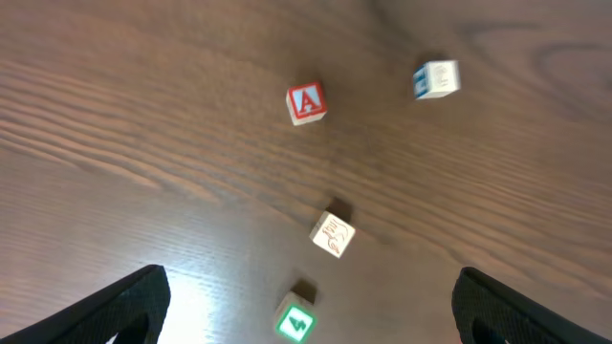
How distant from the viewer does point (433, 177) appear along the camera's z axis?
1.086 ft

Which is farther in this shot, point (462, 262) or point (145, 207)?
point (462, 262)

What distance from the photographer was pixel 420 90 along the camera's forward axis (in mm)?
326

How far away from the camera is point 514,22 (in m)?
0.351

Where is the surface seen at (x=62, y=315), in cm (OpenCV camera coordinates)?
(-5.0, 2.9, 6.3)

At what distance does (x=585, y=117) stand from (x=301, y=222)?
1.154 feet

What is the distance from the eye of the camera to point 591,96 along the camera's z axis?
36.0 centimetres

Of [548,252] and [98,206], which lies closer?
[98,206]

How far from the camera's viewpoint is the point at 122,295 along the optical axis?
0.074 meters

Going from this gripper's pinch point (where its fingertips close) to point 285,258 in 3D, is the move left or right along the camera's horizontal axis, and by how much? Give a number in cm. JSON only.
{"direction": "left", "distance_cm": 2.2}

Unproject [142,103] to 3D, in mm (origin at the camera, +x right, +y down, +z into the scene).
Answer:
(-160, -66, 296)

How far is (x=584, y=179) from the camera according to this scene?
13.97 inches

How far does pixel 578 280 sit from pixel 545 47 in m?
0.269

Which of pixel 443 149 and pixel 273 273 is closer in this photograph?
pixel 273 273

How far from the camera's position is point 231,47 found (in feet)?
1.014

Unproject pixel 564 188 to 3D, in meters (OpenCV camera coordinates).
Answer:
(0.292, 0.018, 0.351)

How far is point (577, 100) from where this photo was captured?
0.357 m

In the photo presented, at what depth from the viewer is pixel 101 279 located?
0.286 m

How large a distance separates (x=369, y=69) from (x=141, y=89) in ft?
0.751

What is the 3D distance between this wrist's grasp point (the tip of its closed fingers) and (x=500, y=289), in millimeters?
52

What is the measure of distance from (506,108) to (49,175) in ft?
1.544

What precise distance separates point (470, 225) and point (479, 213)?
16mm

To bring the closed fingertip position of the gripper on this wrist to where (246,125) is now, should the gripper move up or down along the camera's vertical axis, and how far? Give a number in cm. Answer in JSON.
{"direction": "up", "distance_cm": 8.0}

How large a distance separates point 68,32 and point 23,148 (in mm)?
115

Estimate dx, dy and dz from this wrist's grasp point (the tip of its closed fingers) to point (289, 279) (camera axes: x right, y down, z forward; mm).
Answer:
(-18, 72, 213)
